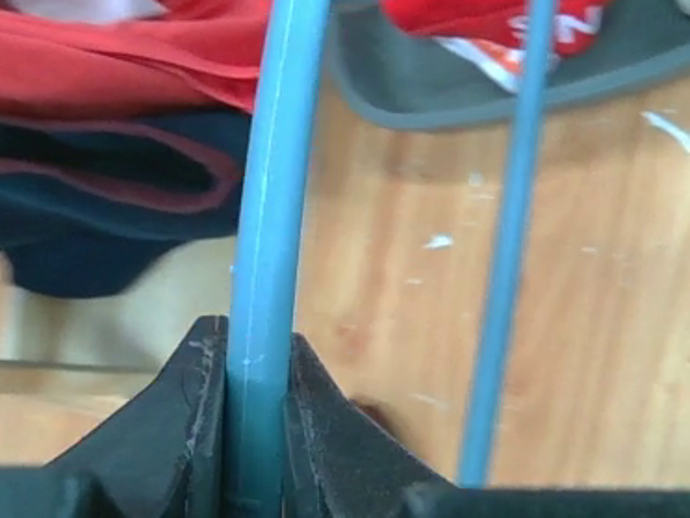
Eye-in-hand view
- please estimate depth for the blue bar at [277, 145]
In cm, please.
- It's roughly 11.3 cm from the lens.
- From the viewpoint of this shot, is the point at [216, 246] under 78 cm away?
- Yes
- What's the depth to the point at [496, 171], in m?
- Depth: 0.480 m.
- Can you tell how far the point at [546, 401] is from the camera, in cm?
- Close to 44.4 cm.
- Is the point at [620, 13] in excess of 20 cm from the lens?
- Yes
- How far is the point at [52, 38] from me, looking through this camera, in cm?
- The depth is 31.0 cm.
